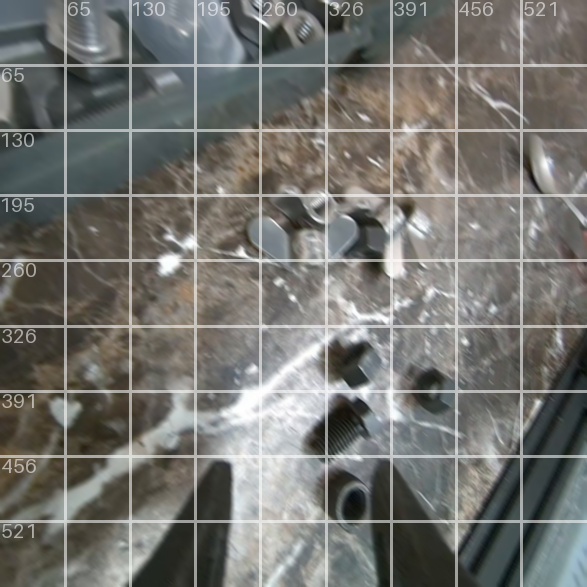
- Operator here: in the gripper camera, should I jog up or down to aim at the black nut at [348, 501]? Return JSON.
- {"result": "down"}
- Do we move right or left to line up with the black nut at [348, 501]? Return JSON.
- {"result": "right"}
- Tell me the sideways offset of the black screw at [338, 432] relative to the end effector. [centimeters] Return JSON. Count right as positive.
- {"right_cm": 1.9}
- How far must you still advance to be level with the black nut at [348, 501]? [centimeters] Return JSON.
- {"result_cm": 4.0}
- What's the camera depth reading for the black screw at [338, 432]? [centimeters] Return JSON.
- {"result_cm": 15.9}
